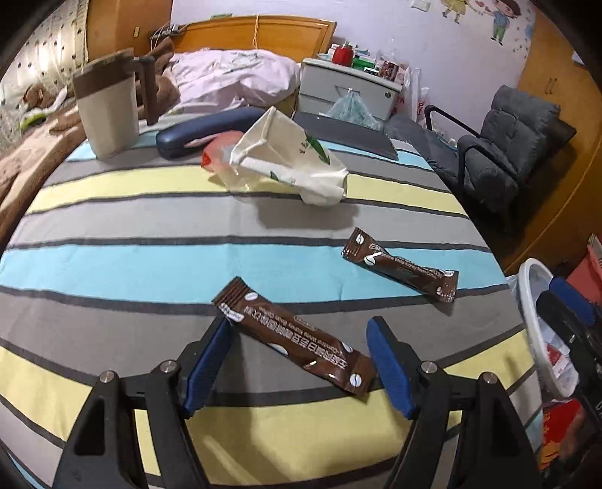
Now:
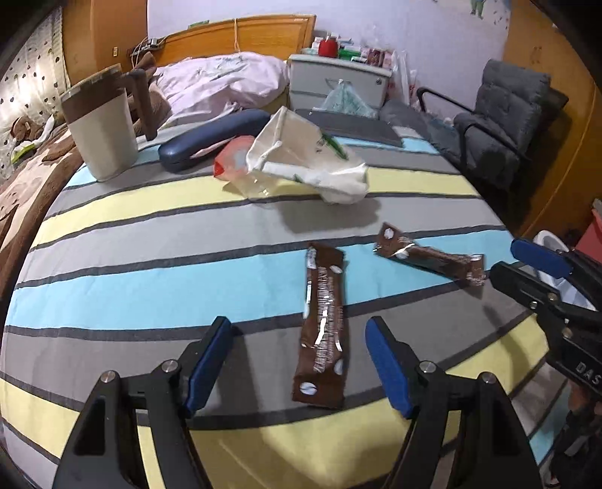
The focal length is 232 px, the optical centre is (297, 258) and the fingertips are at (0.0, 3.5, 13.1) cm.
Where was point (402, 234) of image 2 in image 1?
[373, 242]
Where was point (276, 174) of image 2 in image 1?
[254, 169]
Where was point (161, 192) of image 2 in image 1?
[152, 175]
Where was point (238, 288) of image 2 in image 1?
[204, 273]
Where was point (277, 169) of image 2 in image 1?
[255, 165]
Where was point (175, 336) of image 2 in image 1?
[140, 310]
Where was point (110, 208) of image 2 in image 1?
[104, 185]
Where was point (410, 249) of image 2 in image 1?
[379, 256]
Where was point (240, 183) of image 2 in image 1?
[224, 175]
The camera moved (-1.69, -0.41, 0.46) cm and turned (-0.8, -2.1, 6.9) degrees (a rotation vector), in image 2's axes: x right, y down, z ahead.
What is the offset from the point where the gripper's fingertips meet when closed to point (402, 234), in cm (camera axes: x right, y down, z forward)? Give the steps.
In image 1: (373, 242)
Lens distortion: too large to triangulate
Depth by eye ≈ 15.8 cm
Right of the camera ≈ 7.7 cm
Down from the camera ≈ -1.8 cm
From the fingertips = (right, down, depth) − fingertips = (7.7, -1.8, 15.8) − (0.0, 3.5, 13.1) = (7.7, -5.3, 2.7) cm
If I closed now, would that point be between the fingertips? no
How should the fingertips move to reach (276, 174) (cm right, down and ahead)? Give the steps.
In image 1: (254, 169)
Lens distortion: too large to triangulate
Depth by eye ≈ 13.7 cm
Right of the camera ≈ -1.3 cm
Down from the camera ≈ -5.3 cm
From the fingertips = (right, down, depth) − fingertips = (-1.3, -5.3, 13.7) − (0.0, 3.5, 13.1) = (-1.3, -8.8, 0.6) cm
If I closed now, would that point be between the fingertips? no
